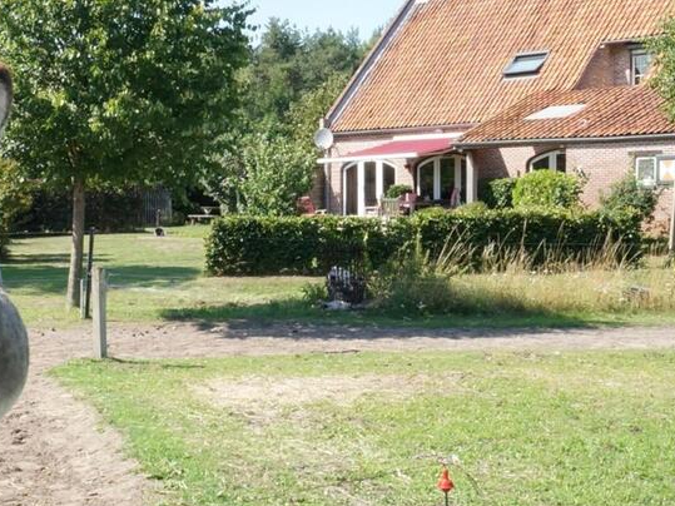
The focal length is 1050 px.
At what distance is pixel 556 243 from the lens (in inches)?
978

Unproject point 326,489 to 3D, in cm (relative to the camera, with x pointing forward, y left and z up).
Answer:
(773, 9, -174)

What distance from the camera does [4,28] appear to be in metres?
16.6

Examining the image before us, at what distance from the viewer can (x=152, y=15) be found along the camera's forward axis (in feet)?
55.7

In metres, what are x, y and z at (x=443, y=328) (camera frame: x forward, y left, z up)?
(17.21, -1.74, -1.24)

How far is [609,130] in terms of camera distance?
31.1 meters

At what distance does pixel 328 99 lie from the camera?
5788 centimetres

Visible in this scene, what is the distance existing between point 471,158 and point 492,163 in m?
0.81

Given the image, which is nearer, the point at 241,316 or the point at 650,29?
the point at 241,316

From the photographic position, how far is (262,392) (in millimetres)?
11603

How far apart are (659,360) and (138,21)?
9634 millimetres

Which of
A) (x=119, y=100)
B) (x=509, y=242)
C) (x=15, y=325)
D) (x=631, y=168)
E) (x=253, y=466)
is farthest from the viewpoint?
(x=631, y=168)

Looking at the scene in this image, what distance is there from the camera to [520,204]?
3037 cm

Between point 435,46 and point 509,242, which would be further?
point 435,46

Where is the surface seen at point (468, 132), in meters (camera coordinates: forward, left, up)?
(35.43, -4.43, 4.09)

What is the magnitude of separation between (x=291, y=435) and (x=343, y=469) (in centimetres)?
128

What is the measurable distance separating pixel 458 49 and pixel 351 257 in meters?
17.3

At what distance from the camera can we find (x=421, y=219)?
24.5 meters

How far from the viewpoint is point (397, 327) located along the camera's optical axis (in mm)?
17267

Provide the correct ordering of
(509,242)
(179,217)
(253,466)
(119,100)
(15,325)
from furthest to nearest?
(179,217) > (509,242) > (119,100) > (253,466) > (15,325)

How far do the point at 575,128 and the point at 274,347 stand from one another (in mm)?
19510

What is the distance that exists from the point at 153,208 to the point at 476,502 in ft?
143
